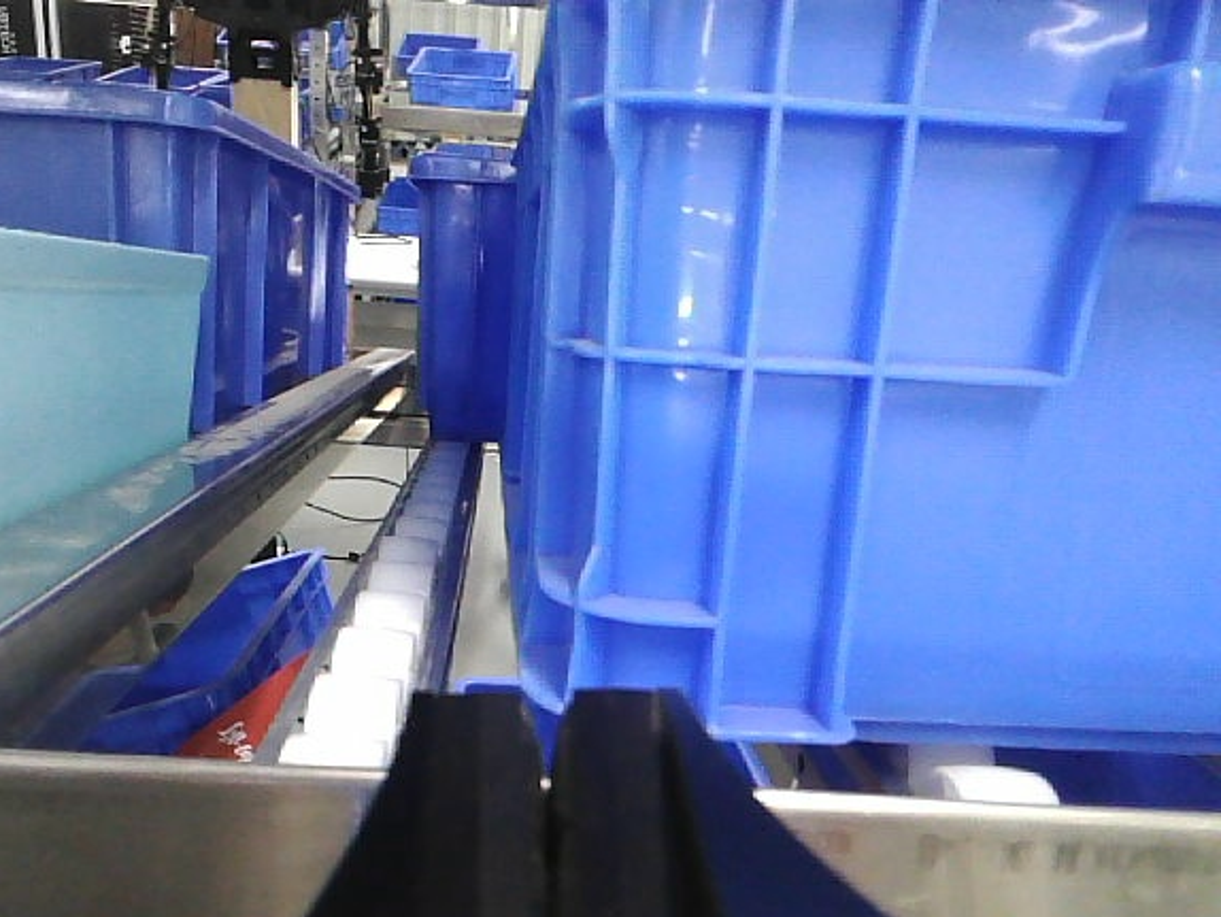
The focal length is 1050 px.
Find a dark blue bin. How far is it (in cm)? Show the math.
Location: (466, 192)
Edges: (462, 158), (462, 439)
Size in pixels = 439 - 158 = 281 px
True size ~ 16.8 cm
Distance = focal length * true size / size in pixels = 1050 * 16.8 / 281 = 62.8 cm
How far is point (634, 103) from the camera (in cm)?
21.4
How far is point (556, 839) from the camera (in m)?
0.089
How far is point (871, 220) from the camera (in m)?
0.224
